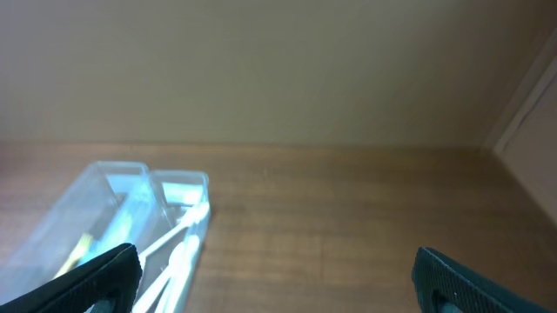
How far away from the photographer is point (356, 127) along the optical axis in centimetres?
73.6

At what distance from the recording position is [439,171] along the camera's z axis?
0.696m

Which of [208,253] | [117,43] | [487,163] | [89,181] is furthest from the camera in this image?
[487,163]

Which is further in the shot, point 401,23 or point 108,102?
point 108,102

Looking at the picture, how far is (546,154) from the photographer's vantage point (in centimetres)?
60.9

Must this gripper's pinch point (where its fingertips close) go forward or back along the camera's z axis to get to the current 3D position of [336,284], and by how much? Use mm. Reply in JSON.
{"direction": "forward", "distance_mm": 393}

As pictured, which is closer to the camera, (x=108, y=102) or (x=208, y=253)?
(x=208, y=253)

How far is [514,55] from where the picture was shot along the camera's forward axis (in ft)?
1.939

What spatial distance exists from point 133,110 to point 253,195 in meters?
0.393

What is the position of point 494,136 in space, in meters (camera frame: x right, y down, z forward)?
(0.567, -0.050, 0.724)

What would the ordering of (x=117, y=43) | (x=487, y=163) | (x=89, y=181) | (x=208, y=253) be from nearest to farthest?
(x=208, y=253) → (x=89, y=181) → (x=117, y=43) → (x=487, y=163)

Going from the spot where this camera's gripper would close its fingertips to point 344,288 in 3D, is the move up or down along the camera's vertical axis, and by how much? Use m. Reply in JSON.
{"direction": "down", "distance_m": 0.193}

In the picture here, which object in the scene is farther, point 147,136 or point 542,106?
point 147,136

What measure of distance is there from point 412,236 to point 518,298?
557 mm

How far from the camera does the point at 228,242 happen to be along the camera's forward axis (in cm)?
55.7

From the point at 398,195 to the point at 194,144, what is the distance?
545mm

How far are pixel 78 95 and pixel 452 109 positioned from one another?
934 mm

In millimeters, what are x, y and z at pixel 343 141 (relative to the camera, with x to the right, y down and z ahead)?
(183, -39, 767)

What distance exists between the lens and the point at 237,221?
0.594 meters

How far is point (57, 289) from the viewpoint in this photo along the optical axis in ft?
0.205

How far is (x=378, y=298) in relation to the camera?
0.468 metres

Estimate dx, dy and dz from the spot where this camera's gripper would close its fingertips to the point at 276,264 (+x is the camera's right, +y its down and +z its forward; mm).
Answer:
(1, 166, 423)

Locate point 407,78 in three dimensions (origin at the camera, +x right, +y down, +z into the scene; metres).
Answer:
(0.300, -0.175, 0.639)

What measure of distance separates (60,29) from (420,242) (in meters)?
0.871

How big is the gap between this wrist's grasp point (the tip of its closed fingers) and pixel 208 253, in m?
0.486

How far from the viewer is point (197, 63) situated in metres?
0.640

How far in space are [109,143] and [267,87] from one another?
49.9 centimetres
